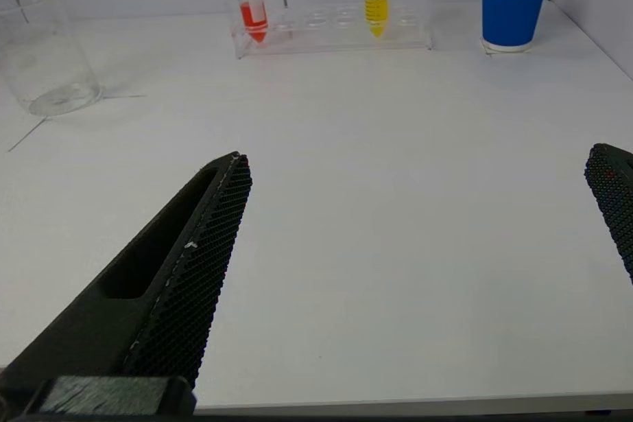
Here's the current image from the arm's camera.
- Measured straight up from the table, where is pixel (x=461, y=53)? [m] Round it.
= 0.00
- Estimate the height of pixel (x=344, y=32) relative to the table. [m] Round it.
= 0.02
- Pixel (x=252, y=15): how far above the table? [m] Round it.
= 0.05
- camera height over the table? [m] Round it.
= 0.21
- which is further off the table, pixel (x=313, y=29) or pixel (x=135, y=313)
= pixel (x=135, y=313)
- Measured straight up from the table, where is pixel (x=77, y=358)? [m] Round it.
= 0.15
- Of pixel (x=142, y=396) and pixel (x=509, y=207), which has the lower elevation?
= pixel (x=509, y=207)
